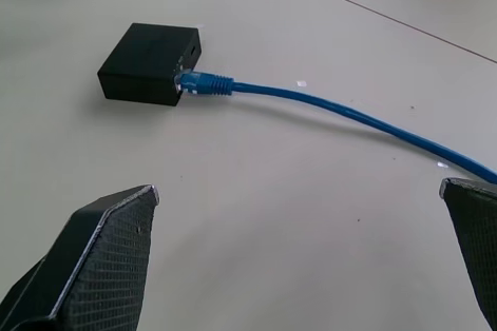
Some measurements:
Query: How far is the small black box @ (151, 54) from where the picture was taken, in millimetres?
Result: 229
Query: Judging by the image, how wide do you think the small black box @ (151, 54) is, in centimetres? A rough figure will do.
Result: 5
